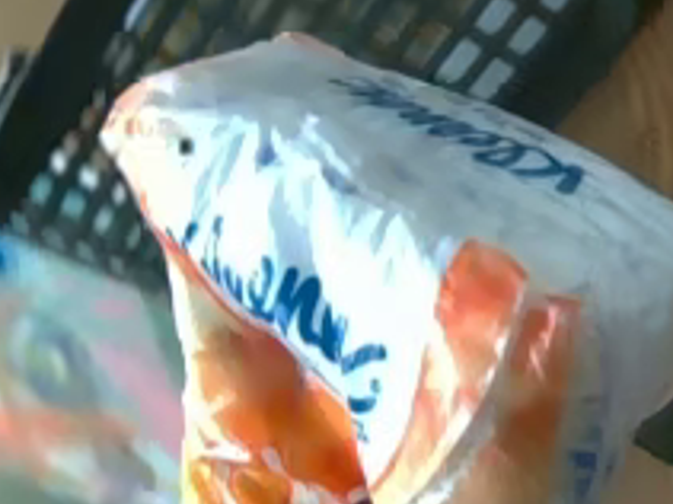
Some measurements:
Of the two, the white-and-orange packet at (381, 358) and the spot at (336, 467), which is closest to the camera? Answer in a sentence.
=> Of the white-and-orange packet at (381, 358) and the spot at (336, 467), nearest the camera position is the white-and-orange packet at (381, 358).
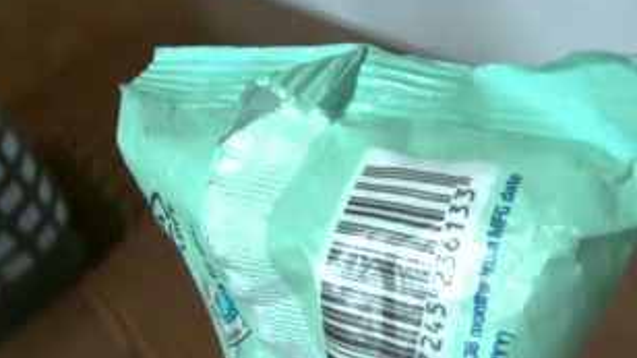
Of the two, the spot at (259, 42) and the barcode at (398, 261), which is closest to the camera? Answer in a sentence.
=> Of the spot at (259, 42) and the barcode at (398, 261), nearest the camera position is the barcode at (398, 261).
